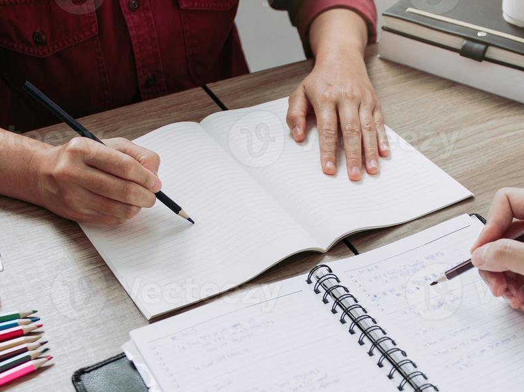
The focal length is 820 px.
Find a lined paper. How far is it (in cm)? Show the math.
Position in the image: (252, 207)
Opposite edges: (91, 241), (435, 166)
Span in the image = √((435 - 91)² + (241 - 166)²) = 352 px
Actual span ≈ 26.0 cm
Distance = focal length · actual span / span in the image = 820 · 26.0 / 352 = 60.6 cm
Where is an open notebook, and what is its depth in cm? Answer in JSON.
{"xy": [356, 376], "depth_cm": 48.4}
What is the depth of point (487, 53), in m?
0.711
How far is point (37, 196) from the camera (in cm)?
58.8
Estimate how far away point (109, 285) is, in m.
0.542
